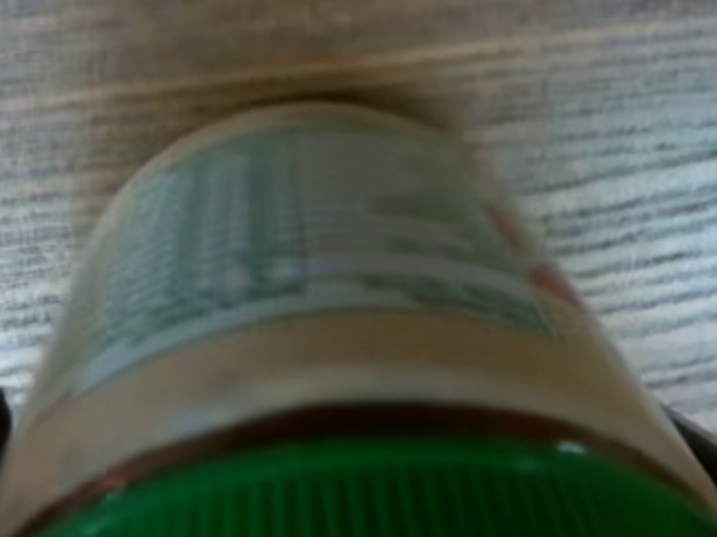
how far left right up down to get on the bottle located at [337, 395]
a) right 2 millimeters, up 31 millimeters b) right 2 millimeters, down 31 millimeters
a
